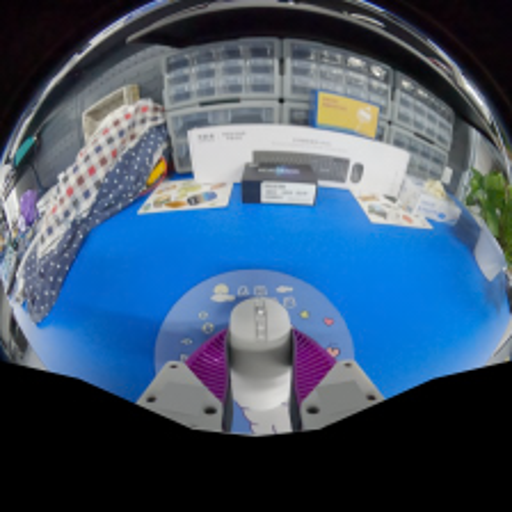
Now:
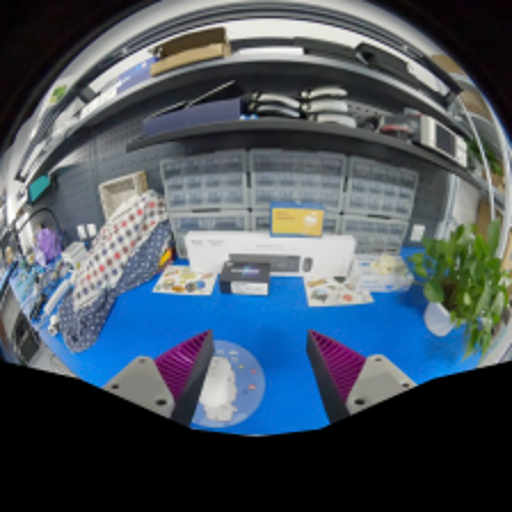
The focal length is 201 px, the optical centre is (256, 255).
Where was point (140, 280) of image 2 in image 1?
[122, 201]
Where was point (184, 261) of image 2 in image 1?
[184, 175]
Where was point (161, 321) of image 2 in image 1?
[148, 250]
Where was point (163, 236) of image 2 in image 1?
[157, 142]
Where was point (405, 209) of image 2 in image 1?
[445, 140]
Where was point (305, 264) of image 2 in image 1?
[353, 172]
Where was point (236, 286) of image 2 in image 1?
[268, 190]
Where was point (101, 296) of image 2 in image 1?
[68, 231]
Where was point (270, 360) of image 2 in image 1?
[348, 298]
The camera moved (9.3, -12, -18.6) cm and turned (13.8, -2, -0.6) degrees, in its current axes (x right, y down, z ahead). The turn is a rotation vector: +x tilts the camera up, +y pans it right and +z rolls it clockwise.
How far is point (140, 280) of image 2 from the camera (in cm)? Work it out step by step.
Match in image 1: (122, 201)
Lens distortion: too large to triangulate
Estimated depth: about 60.3 cm
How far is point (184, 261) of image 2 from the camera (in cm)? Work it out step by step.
Match in image 1: (184, 175)
Lens distortion: too large to triangulate
Estimated depth: about 73.3 cm
